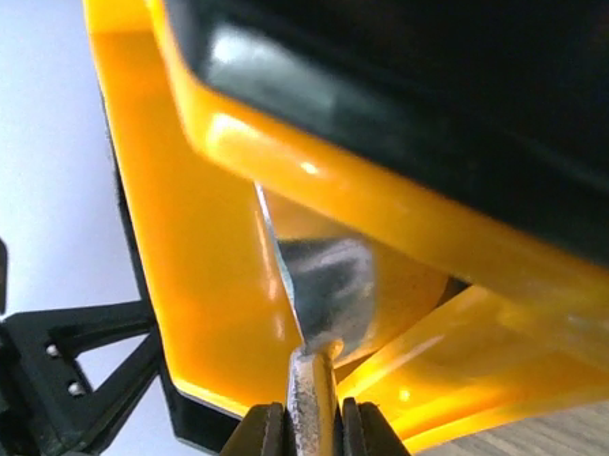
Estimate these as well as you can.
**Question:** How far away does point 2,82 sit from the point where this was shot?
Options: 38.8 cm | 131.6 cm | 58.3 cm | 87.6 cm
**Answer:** 58.3 cm

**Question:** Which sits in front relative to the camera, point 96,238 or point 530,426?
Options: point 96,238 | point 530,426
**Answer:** point 530,426

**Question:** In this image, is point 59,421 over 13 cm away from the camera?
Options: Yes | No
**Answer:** Yes

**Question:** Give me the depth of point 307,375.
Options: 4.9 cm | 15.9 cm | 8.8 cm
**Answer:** 8.8 cm

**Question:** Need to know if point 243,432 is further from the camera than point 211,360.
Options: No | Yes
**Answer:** No

